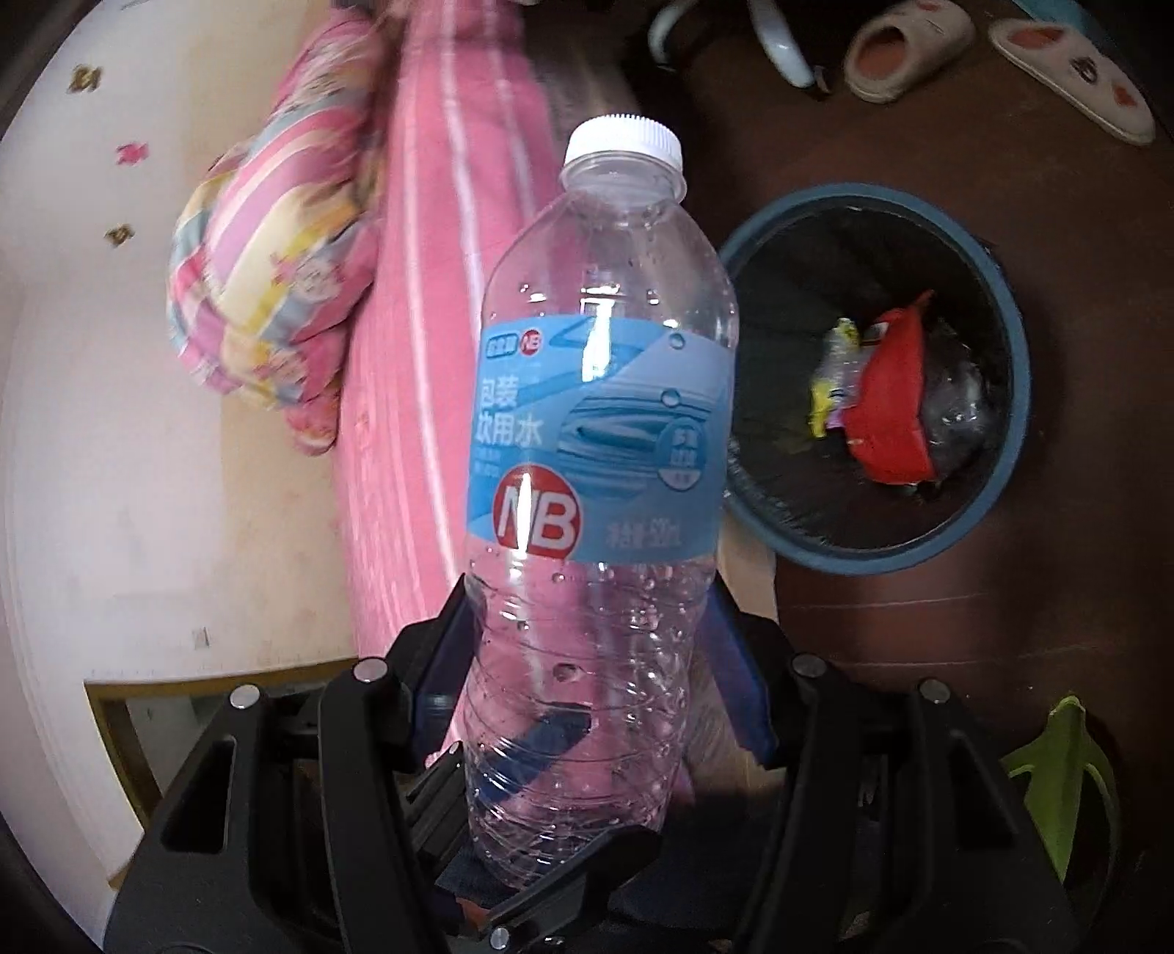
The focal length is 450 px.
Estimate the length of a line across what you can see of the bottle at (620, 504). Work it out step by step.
Real span ≈ 5.8 cm
Endpoints: (468, 492), (720, 513)
Span in the image = √((720 − 468)² + (513 − 492)²) = 253 px
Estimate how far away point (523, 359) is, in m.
0.091
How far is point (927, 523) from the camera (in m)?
0.249
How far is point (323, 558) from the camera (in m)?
1.742
